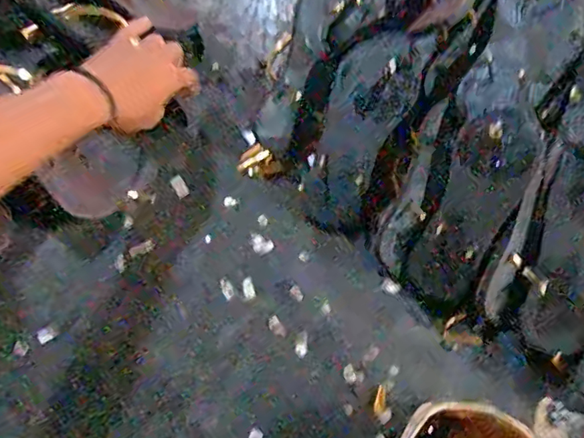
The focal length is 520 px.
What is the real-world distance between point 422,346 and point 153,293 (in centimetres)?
28.9

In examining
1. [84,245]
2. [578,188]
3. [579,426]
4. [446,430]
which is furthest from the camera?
[84,245]

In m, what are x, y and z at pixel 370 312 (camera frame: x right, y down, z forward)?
(0.085, 0.101, 0.557)

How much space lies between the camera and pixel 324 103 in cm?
62.1

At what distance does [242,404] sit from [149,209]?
235 mm

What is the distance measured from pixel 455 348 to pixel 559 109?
11.39 inches

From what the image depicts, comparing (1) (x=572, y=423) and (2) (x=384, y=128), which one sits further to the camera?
(2) (x=384, y=128)

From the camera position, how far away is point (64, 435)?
506 millimetres

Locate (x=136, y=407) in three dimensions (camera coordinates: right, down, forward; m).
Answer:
(-0.145, 0.180, 0.529)

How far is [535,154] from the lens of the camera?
1.747 feet

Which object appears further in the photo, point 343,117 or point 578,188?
point 343,117

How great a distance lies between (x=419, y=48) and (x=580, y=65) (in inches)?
7.43

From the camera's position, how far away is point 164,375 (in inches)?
21.43

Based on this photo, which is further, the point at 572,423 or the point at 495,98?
the point at 495,98

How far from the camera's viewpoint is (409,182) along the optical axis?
575 mm

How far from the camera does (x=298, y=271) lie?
58.3 centimetres

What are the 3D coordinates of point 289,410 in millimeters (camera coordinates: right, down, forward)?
(-1, 195, 538)

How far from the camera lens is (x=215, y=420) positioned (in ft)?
1.753

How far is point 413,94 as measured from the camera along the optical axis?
1.931 ft

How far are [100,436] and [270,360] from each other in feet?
0.541

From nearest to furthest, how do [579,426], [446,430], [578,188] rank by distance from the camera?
[579,426] → [446,430] → [578,188]

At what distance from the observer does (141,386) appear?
538 mm

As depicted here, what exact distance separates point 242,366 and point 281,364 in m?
0.040
